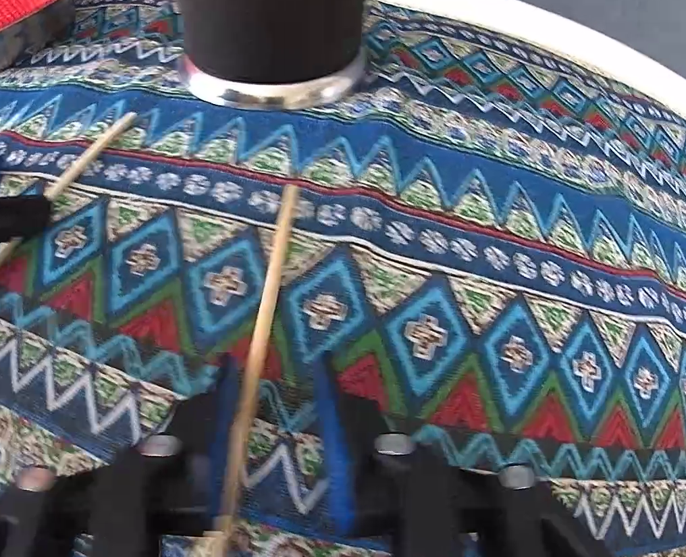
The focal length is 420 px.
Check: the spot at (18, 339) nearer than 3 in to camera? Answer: no
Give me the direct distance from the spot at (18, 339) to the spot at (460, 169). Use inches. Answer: Straight line: 8.1 in.
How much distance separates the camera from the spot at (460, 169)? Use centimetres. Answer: 19.1 cm.
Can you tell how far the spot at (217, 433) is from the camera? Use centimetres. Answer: 7.9 cm.
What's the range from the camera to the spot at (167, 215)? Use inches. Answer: Close to 6.2 in.
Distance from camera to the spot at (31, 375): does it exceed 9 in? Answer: no
